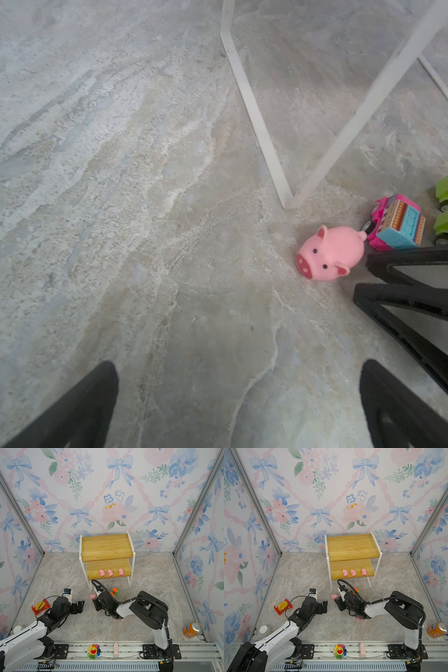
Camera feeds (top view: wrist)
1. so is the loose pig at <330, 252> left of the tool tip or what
No.
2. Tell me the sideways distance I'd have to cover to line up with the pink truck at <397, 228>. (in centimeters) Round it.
11 centimeters right.
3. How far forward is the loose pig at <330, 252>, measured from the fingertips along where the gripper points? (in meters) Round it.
~0.08 meters.
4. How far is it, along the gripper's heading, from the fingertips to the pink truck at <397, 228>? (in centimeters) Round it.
~9 centimeters.
